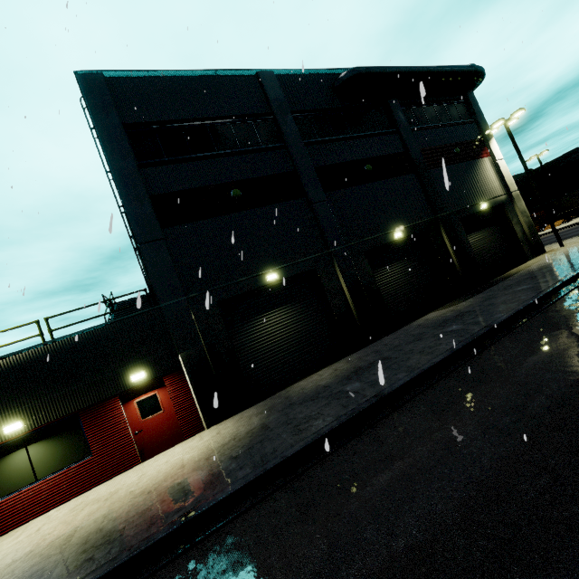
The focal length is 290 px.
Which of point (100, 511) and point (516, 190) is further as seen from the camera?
point (516, 190)

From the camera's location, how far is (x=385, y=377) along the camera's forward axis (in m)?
8.77

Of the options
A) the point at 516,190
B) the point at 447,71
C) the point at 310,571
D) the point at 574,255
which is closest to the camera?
the point at 310,571

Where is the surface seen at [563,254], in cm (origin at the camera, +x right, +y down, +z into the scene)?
(1634, -208, 1728)

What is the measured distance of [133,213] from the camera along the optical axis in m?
11.3

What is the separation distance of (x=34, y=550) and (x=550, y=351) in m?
13.0

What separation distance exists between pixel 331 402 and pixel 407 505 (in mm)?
4358

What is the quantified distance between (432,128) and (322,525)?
73.7 ft

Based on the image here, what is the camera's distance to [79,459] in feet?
31.0

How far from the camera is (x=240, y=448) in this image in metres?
7.83

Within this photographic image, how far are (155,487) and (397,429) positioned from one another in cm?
631

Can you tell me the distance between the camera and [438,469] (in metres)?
4.64

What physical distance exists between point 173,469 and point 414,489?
6761 millimetres

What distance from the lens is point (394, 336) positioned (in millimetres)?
13594

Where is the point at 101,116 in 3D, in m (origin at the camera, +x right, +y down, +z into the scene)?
(-7.50, -6.92, 11.57)

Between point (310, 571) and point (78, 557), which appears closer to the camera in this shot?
point (310, 571)

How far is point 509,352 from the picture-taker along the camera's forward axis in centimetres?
781

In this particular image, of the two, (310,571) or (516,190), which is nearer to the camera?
(310,571)

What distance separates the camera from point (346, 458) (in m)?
5.95

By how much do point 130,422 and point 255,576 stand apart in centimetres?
799

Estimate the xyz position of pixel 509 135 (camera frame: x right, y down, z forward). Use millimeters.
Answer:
(15837, -11089, 20812)

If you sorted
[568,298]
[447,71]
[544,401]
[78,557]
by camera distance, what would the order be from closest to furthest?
[544,401] < [78,557] < [568,298] < [447,71]

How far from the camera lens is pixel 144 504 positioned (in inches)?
268
